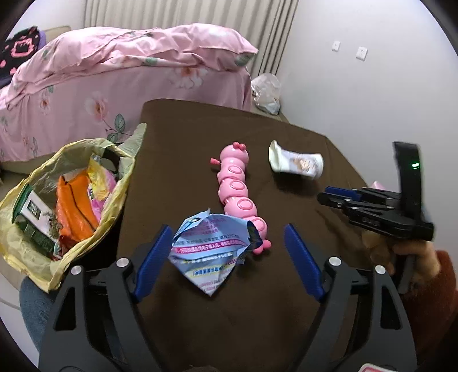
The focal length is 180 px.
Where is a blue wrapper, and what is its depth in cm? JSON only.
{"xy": [211, 252], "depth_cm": 12.4}
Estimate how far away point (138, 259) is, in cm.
7.4
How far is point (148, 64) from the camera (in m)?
0.365
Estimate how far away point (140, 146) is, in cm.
24.3
